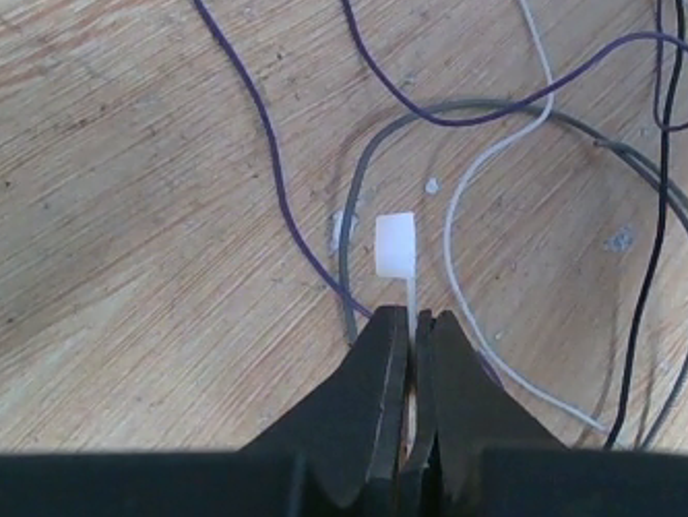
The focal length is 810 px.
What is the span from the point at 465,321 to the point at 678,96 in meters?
0.143

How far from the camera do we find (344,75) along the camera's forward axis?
0.245 meters

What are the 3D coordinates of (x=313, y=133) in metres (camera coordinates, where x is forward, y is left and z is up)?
(0.238, 0.009, 0.037)

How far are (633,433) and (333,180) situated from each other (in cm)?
14.8

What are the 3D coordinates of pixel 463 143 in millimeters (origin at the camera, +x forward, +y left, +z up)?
(264, -40, 38)

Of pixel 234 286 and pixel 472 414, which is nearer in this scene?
pixel 472 414

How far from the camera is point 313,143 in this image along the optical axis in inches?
9.37

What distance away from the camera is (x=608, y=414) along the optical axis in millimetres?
285

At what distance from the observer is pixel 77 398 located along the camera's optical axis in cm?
20.2

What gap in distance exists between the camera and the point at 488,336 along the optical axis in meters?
0.263

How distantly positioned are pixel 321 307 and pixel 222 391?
0.037 m

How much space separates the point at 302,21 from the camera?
0.240 meters

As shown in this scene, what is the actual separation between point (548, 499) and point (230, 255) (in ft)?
0.640

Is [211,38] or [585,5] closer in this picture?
[211,38]

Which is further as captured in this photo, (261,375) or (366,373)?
(261,375)

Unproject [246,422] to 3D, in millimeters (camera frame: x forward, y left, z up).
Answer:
(221, 26, -44)

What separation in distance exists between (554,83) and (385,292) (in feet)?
0.345

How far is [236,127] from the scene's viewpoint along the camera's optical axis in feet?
0.746

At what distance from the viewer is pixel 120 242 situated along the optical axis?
210mm

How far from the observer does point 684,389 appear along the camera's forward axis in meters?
0.305

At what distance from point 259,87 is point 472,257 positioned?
87 mm

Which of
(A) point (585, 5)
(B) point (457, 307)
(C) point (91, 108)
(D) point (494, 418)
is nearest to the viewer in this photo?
(D) point (494, 418)

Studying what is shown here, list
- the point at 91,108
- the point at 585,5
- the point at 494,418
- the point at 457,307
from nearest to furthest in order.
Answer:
the point at 494,418 < the point at 91,108 < the point at 457,307 < the point at 585,5
